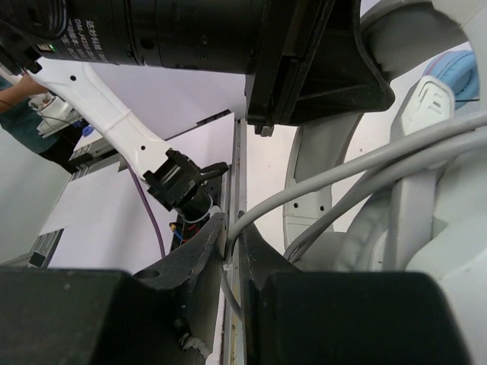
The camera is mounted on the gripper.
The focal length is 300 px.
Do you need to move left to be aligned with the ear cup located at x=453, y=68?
Nope.
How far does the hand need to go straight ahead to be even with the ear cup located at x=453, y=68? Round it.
30 cm.
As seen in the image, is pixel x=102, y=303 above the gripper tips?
Nope.
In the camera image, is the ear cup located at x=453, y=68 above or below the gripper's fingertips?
Above.
